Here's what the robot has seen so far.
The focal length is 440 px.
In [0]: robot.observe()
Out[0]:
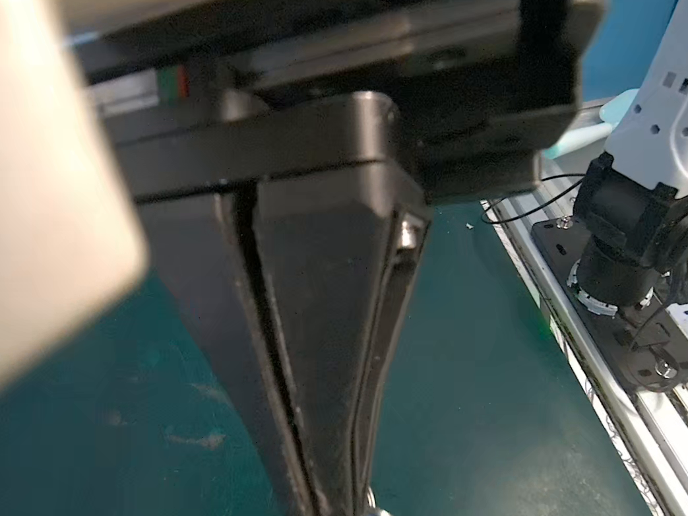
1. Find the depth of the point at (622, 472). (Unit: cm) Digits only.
34.7
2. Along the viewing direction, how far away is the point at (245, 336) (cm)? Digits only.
8.0
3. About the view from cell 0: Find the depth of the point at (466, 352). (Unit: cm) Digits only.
42.6
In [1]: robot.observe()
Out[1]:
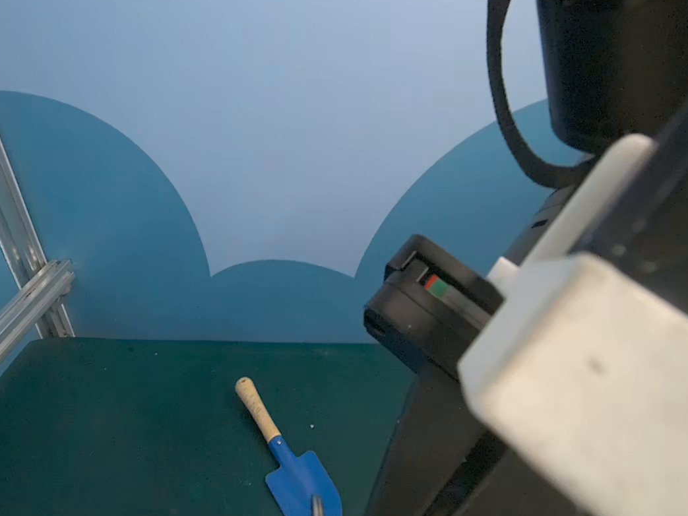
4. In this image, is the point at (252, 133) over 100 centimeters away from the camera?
No.
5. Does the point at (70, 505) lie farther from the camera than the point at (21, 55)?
No.
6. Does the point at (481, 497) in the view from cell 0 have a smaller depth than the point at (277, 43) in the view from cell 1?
Yes.
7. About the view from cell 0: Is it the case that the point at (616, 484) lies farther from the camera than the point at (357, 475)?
Yes.
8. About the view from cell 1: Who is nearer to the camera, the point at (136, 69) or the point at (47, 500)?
point at (47, 500)
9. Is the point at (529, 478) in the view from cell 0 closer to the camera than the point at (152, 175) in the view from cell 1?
Yes.
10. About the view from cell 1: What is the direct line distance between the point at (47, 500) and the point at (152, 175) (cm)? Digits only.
35.9
